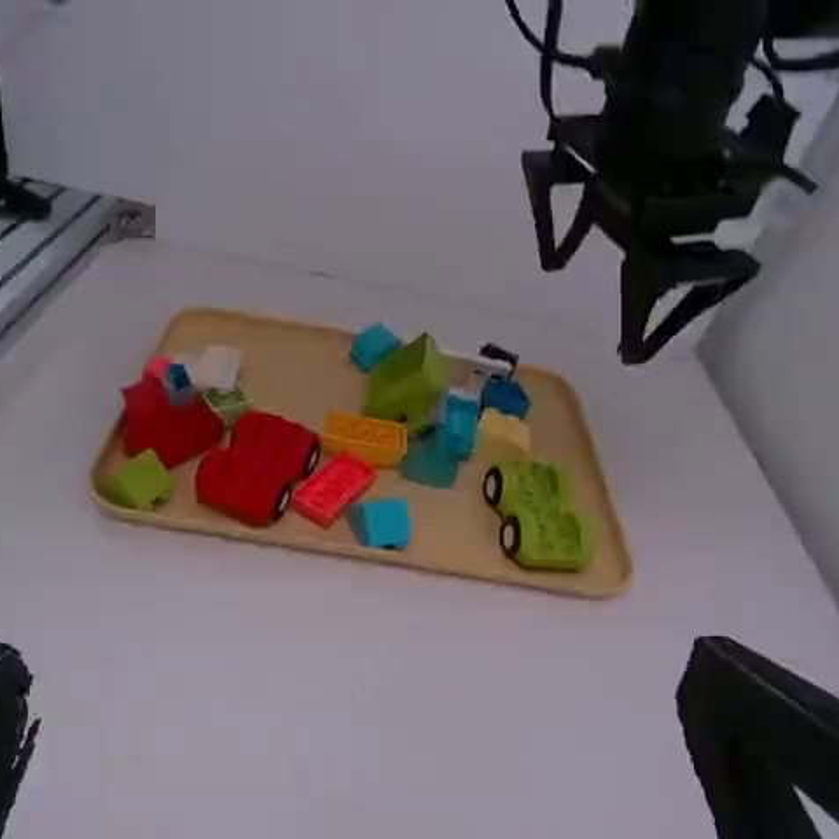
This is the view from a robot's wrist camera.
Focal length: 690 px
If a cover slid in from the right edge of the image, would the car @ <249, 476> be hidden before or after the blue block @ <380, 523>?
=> after
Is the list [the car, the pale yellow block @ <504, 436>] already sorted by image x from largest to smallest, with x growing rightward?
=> no
